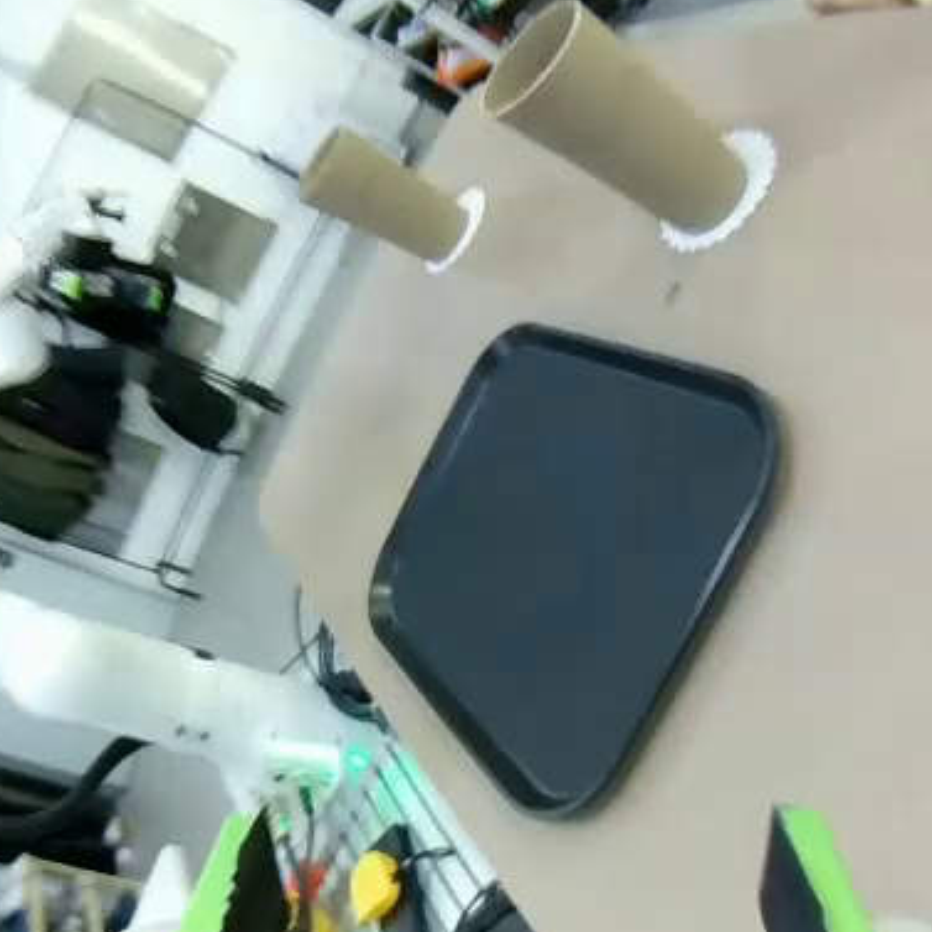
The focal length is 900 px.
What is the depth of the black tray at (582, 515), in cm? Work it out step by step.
Physical size ≈ 26.1 cm
Edge pixels: (462, 740), (662, 359)
Size in pixels = √((662 − 462)² + (740 − 359)²) = 430 px
Distance from the camera = focal length × physical size / size in pixels = 900 × 26.1 / 430 = 54.6 cm
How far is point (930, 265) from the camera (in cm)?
38.6
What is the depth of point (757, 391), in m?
0.438
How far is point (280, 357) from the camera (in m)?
4.092
